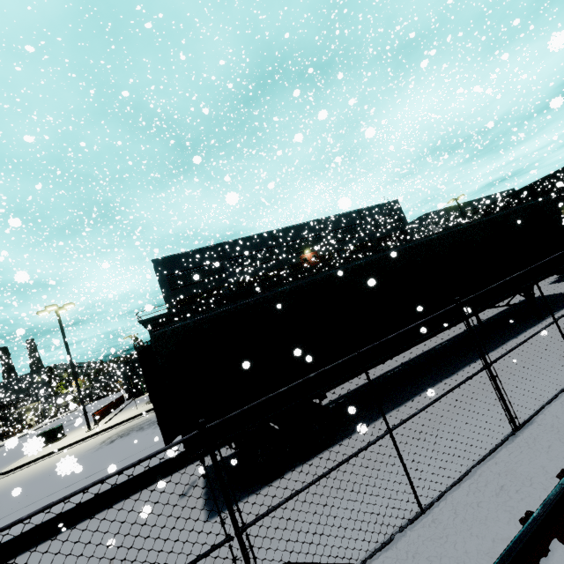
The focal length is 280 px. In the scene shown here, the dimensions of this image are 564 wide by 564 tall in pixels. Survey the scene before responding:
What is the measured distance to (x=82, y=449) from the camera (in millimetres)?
16656

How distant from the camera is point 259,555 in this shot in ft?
13.4

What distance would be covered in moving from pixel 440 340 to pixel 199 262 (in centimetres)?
3015

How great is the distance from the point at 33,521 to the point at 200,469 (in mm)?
7123

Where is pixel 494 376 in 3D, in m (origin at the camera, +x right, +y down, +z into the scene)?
(3.27, 1.46, 4.33)

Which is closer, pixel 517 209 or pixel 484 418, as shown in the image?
pixel 484 418

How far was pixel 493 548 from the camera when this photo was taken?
2.63 metres

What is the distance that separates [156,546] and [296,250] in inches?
1466

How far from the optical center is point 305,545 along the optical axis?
12.1 ft

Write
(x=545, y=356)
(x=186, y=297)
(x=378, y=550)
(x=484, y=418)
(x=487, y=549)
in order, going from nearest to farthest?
(x=487, y=549) → (x=378, y=550) → (x=484, y=418) → (x=545, y=356) → (x=186, y=297)

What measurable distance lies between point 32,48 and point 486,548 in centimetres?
934

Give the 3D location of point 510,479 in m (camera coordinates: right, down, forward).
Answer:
(2.70, 2.34, 3.33)

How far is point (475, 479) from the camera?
11.9ft

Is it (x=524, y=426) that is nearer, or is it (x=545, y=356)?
(x=524, y=426)

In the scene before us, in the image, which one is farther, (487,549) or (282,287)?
(282,287)

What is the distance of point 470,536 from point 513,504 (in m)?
0.61

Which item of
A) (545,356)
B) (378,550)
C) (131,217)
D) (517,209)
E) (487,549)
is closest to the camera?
(487,549)

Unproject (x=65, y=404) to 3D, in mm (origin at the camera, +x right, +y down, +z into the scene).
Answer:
(-57299, 32559, 74688)

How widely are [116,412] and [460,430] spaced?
108 feet

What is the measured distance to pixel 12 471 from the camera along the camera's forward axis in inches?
699

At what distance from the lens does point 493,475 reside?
11.6ft

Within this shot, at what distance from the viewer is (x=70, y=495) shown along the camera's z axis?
2.45m

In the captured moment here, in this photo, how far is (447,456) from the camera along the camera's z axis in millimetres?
4316
